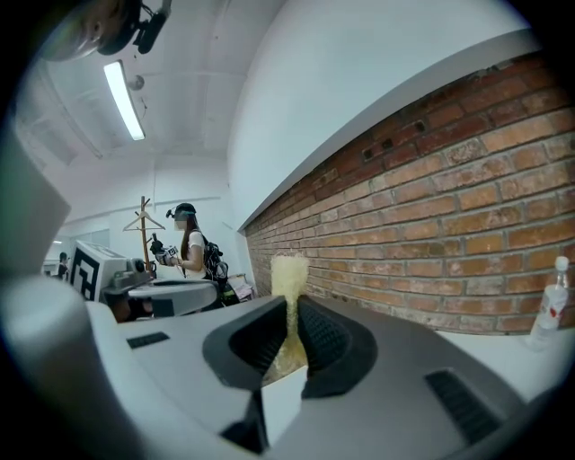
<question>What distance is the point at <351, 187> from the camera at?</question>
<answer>around 505 millimetres</answer>
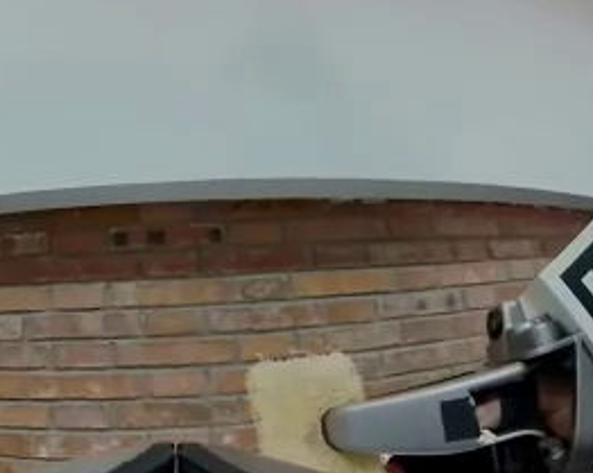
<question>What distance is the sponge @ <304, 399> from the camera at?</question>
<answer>around 181 millimetres</answer>
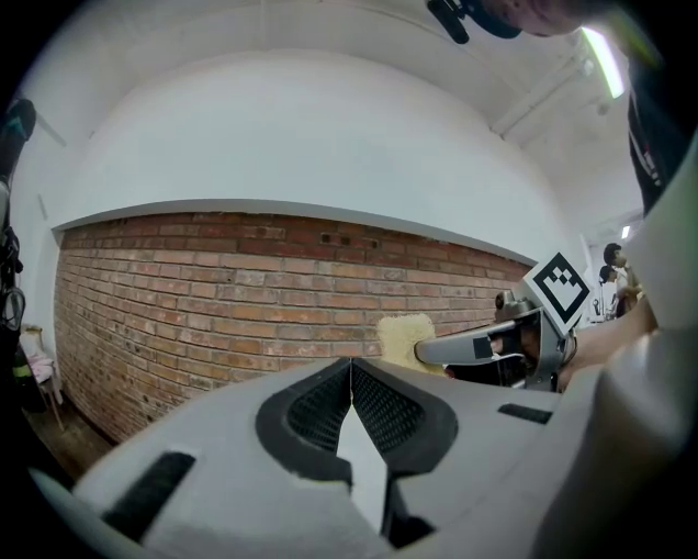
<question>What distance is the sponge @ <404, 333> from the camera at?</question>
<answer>around 178 millimetres</answer>
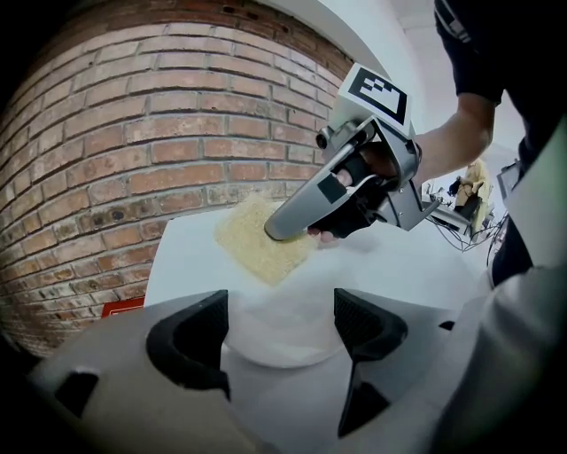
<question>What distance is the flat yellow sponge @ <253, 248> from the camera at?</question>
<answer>around 132 millimetres</answer>
